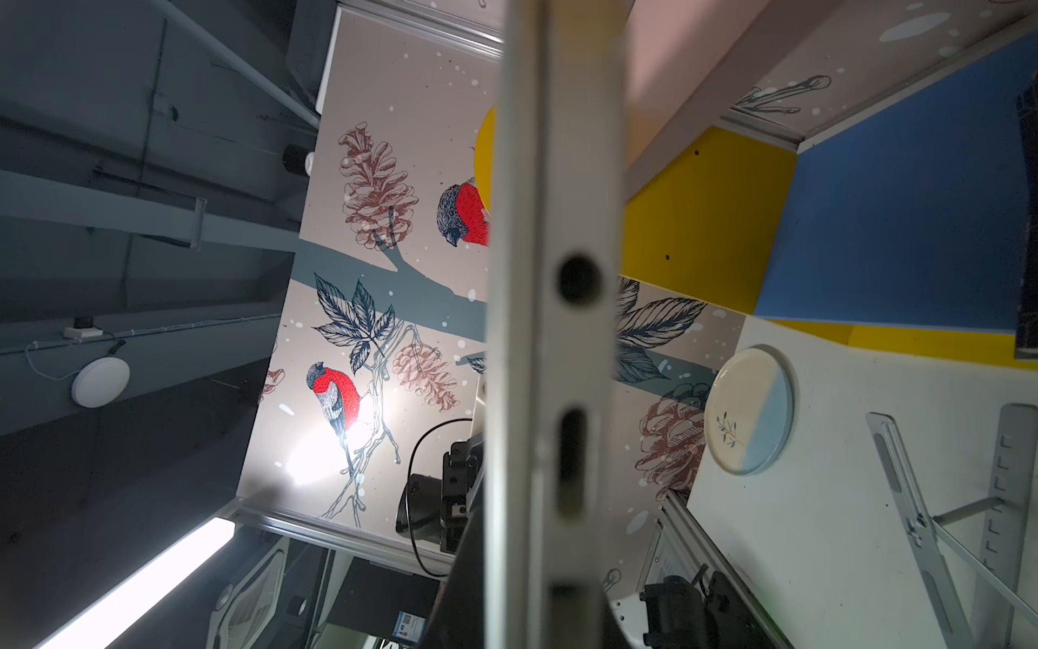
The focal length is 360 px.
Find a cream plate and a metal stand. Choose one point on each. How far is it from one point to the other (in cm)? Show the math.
Cream plate: at (747, 413), depth: about 63.0 cm
Metal stand: at (892, 451), depth: about 29.9 cm
Gap in the image plane: about 10.0 cm
Depth gap = 63.0 - 29.9 = 33.1 cm
Straight-line distance = sqrt(gap in the image plane^2 + depth gap^2) = sqrt(10.0^2 + 33.1^2) = 34.6 cm
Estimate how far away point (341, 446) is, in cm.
81.0
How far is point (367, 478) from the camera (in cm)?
81.5
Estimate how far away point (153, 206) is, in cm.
168.9
